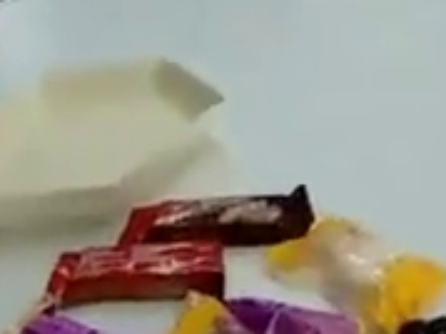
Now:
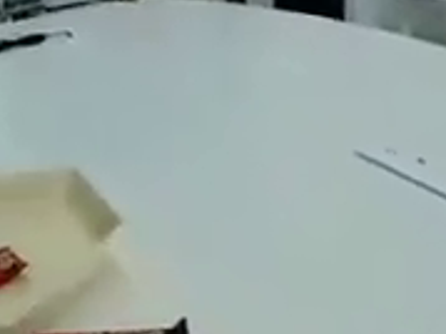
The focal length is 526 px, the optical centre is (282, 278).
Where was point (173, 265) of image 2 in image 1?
[277, 144]
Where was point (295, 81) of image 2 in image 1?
[369, 0]
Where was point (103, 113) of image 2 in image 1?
[176, 25]
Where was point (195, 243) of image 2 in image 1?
[297, 125]
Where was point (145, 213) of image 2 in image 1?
[238, 98]
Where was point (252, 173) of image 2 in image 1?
[344, 70]
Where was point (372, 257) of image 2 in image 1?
out of view
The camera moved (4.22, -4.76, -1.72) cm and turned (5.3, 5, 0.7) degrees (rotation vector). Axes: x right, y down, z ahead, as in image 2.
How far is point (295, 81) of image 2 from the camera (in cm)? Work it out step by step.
In image 1: (369, 0)
Lens distortion: too large to triangulate
Estimated depth ≈ 74.0 cm
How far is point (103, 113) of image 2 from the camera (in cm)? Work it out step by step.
In image 1: (176, 25)
Lens distortion: too large to triangulate
Estimated depth ≈ 62.6 cm
